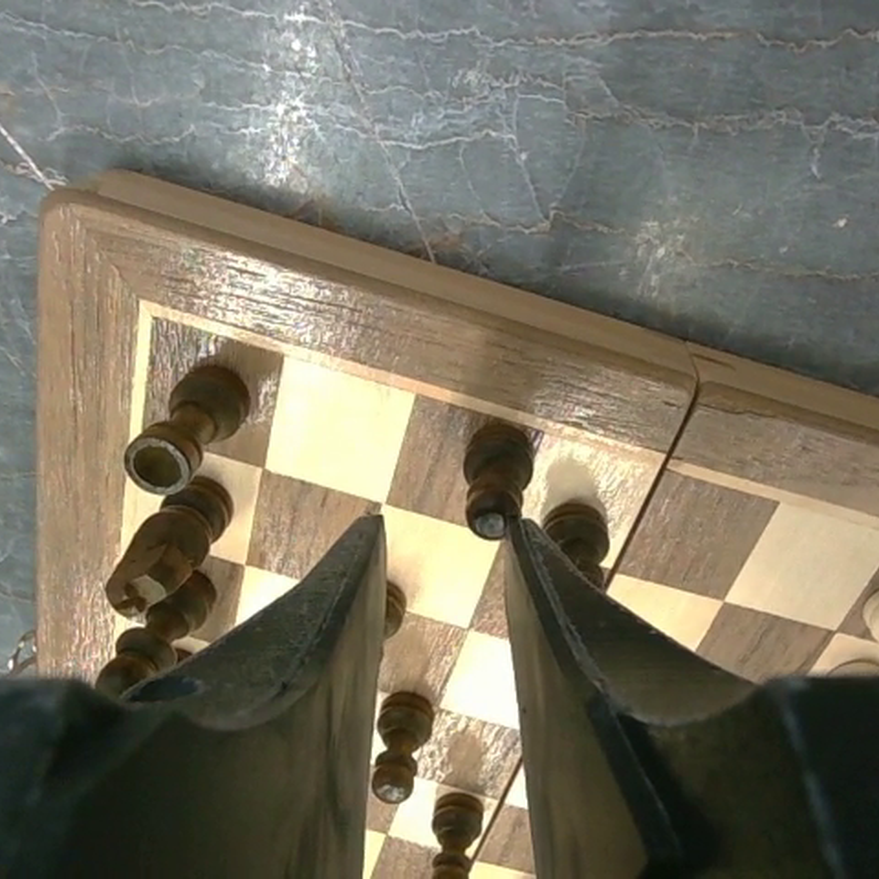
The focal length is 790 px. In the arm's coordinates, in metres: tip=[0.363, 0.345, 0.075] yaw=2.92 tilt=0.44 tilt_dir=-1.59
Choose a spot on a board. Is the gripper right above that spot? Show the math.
Board: at (790, 495)
Spot straight below the gripper: (457, 458)
Gap right in the picture: about 0.075 m
Gap up in the picture: about -0.009 m
Picture right, in the arm's axes = (cos(yaw), sin(yaw)) = (cos(2.92), sin(2.92)) = (-0.976, 0.220)
Picture up, in the arm's axes = (-sin(yaw), cos(yaw)) = (-0.220, -0.976)
Move = gap right * picture right + gap up * picture up = 0.075 * (-0.976, 0.220) + (-0.009) * (-0.220, -0.976) = (-0.071, 0.025) m
New position = tip + move = (0.363, 0.345) + (-0.071, 0.025) = (0.292, 0.370) m
Length of the move = sqrt((-0.071)^2 + 0.025^2) = 0.075 m
Lined up (within 0.02 m)? 0.075 >= 0.02, so no
